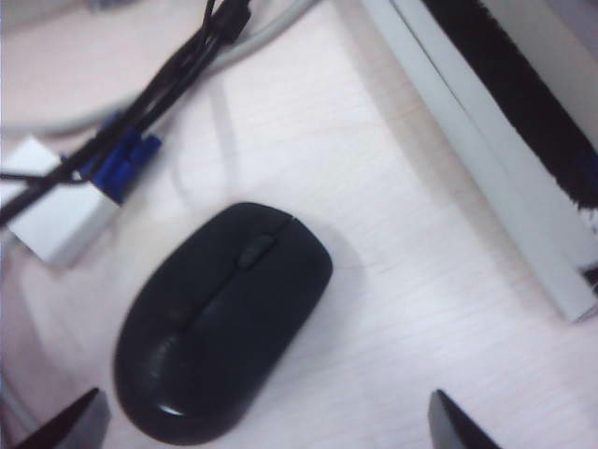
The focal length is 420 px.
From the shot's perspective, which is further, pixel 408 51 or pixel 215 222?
pixel 408 51

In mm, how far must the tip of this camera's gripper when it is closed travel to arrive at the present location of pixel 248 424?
85

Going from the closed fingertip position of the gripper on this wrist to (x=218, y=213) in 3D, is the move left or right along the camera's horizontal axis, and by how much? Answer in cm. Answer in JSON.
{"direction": "left", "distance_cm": 2.9}

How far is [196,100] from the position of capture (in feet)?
0.745

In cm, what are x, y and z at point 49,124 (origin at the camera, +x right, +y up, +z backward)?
(-13.4, 5.3, -22.2)

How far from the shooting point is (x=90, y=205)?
0.639 feet

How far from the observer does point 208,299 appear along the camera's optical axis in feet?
0.508

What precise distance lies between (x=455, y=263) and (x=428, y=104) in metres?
0.078

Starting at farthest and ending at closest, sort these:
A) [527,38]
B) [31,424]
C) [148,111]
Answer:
[148,111] > [31,424] > [527,38]

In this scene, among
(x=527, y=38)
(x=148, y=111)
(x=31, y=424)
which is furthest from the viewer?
(x=148, y=111)

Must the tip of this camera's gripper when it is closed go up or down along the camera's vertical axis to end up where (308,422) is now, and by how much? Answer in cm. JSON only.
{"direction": "down", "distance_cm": 3.9}

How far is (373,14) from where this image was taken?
225 millimetres

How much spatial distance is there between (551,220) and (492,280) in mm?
39

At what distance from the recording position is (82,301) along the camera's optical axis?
194mm

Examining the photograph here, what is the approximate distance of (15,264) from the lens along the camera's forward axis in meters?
0.204

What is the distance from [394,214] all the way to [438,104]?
0.178 ft

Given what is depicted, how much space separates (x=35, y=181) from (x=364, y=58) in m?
0.164

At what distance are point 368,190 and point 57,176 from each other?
127 mm

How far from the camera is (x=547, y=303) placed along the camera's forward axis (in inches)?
6.77

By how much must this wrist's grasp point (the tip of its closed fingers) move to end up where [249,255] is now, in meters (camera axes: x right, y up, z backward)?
(-0.013, 0.026, -0.069)

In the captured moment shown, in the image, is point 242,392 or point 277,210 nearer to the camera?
point 242,392

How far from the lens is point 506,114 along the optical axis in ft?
0.491

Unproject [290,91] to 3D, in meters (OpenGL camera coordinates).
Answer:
(-0.009, 0.071, -0.223)

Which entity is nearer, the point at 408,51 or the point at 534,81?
the point at 534,81

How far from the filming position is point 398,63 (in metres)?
0.222

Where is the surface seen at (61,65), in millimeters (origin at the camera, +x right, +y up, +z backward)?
(-142, 93, -246)

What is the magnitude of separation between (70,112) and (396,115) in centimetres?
17.5
